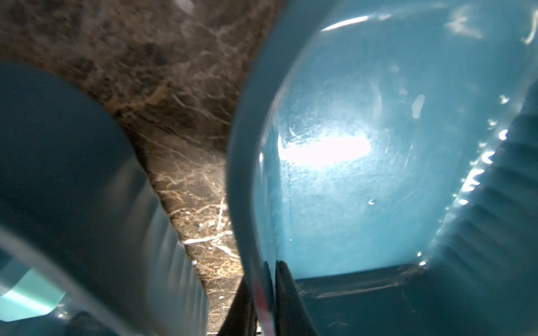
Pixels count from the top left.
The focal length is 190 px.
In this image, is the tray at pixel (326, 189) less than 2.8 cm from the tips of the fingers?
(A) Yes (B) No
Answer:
(B)
